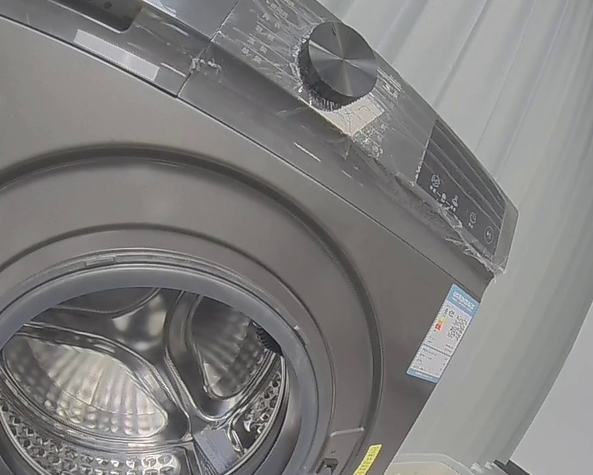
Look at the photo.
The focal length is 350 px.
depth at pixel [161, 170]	231 millimetres.
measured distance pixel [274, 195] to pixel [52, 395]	490 millimetres.
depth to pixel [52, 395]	448 millimetres.
